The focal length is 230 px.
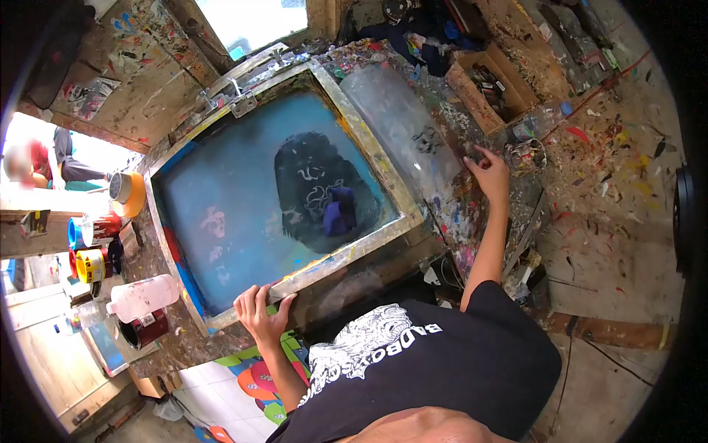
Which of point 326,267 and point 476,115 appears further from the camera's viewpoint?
point 476,115

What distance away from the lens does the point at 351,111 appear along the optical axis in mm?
428

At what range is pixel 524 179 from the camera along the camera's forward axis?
488 mm

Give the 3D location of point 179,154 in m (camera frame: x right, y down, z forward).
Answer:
(-0.413, -0.163, 0.436)

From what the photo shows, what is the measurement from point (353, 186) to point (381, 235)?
11.6 cm

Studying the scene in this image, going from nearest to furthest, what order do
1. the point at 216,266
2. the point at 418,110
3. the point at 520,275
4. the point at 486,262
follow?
the point at 486,262 < the point at 216,266 < the point at 418,110 < the point at 520,275

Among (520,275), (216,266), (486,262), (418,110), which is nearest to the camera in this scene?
(486,262)

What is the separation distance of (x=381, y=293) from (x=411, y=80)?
53.7 centimetres

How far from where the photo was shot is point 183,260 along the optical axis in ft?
1.42

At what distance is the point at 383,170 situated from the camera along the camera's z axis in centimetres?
42.2

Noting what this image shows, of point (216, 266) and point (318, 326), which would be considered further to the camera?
point (318, 326)

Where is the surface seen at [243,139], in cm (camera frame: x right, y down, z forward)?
(-23.8, -18.6, 46.4)

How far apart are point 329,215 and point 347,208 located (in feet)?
0.13

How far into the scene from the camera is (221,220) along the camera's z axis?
0.45 m

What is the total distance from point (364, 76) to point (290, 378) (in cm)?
72.5

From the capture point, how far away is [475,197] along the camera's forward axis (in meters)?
0.49

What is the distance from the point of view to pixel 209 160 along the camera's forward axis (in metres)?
0.46

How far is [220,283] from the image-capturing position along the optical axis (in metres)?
0.44

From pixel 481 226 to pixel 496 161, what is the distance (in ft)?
0.56

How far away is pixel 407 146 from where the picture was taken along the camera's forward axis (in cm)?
49.6

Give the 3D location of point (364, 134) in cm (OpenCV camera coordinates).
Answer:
(3.8, -16.9, 42.6)

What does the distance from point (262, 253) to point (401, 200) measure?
300 mm

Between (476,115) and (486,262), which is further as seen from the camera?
(476,115)
